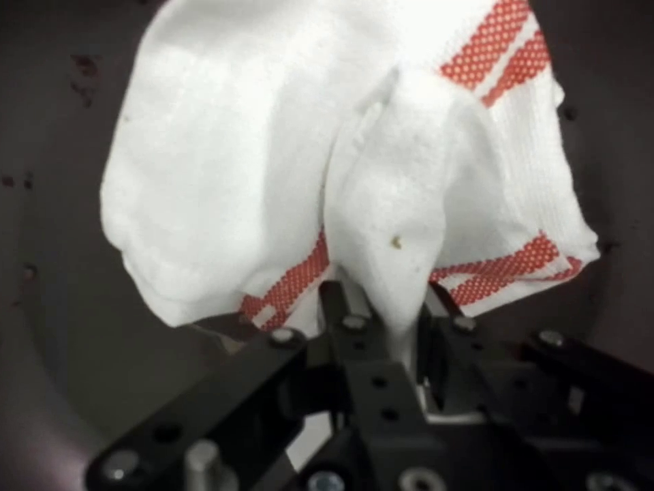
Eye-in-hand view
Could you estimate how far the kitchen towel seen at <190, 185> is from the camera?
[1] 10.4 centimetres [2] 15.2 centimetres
2

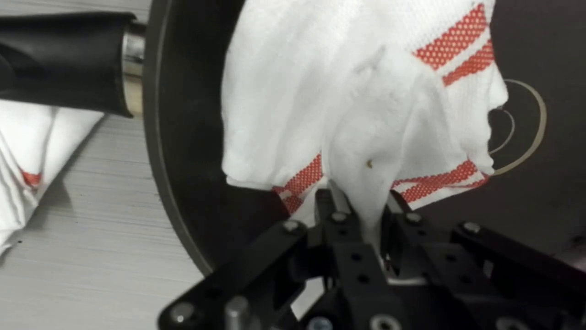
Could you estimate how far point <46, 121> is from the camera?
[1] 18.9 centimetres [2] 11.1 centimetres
1

